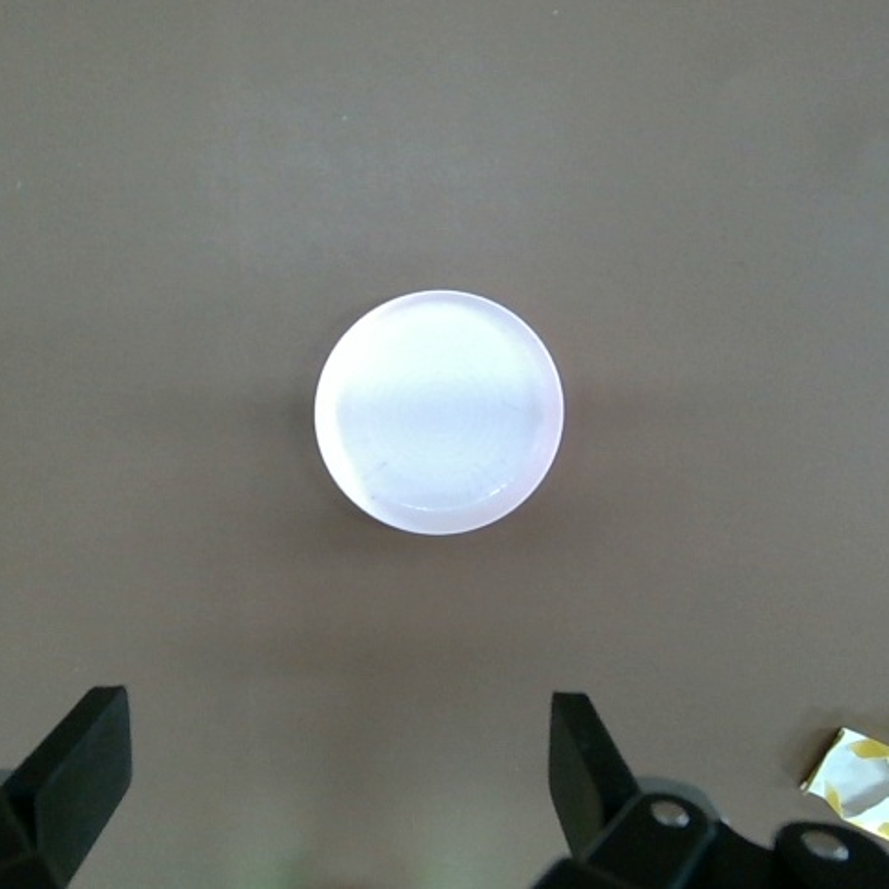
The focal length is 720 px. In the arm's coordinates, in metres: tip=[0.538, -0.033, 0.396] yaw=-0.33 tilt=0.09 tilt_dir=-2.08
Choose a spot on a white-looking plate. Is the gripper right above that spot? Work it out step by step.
White-looking plate: at (439, 389)
Going straight down, the gripper lands at: (382, 420)
Offset right in the image ≈ 0.044 m
Offset up in the image ≈ 0.023 m
Image right, in the arm's axes = (cos(yaw), sin(yaw)) = (cos(-0.33), sin(-0.33)) = (0.946, -0.324)
Image up, in the arm's axes = (-sin(yaw), cos(yaw)) = (0.324, 0.946)
Move = offset right × image right + offset up × image up = 0.044 × (0.946, -0.324) + 0.023 × (0.324, 0.946) = (0.049, 0.008) m
Goal = tip + move = (0.538, -0.033) + (0.049, 0.008) = (0.587, -0.025) m
Length of the move = √(0.049² + 0.008²) = 0.050 m
Lined up (within 0.02 m)? 0.050 ≥ 0.02, so no
